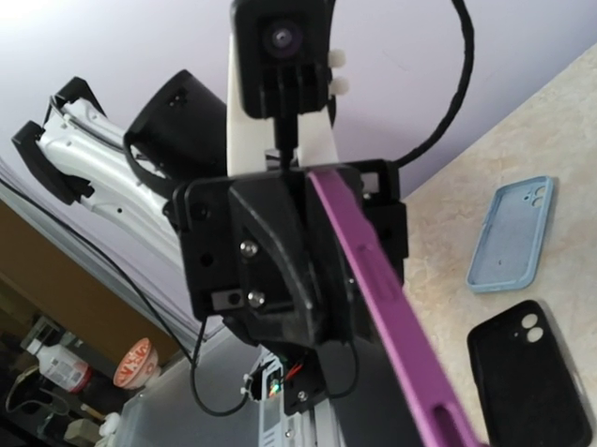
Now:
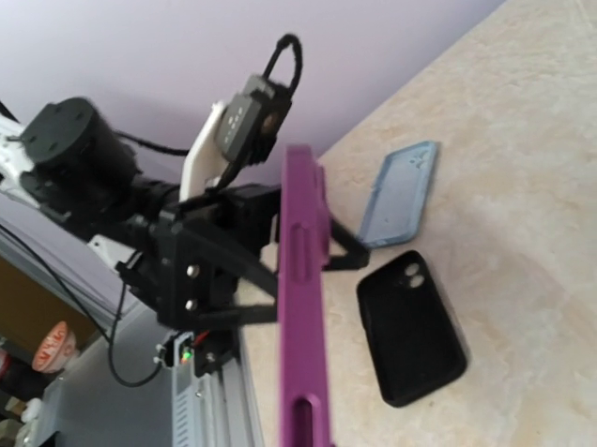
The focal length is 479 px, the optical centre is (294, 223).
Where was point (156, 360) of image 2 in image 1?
[243, 391]
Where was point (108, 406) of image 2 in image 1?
[189, 432]
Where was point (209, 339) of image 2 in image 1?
[301, 376]
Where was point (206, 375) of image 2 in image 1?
[297, 414]
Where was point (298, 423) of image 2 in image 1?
on the gripper
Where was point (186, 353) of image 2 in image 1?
[274, 386]
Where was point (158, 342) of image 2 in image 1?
[245, 372]
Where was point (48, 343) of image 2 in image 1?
[130, 358]
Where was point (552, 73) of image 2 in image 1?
out of view
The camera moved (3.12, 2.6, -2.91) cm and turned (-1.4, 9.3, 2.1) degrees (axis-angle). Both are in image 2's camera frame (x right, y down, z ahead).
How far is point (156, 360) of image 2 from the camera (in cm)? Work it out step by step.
Same point in image 1: (243, 391)
Lens distortion: too large to triangulate
Depth by eye ≈ 65.3 cm
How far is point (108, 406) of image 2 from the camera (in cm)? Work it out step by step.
Same point in image 1: (189, 432)
Lens distortion: too large to triangulate
Depth by eye ≈ 68.3 cm
